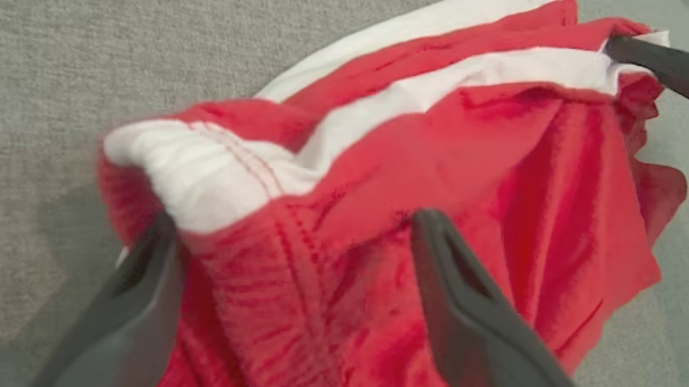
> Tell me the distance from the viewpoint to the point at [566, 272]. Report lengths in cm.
About 20.7 centimeters
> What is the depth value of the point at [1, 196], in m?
About 0.106 meters
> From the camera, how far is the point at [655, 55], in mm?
About 248 millimeters
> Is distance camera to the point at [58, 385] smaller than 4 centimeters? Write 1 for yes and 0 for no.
0
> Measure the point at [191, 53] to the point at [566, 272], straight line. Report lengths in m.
About 0.152 meters
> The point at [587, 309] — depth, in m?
About 0.207 meters
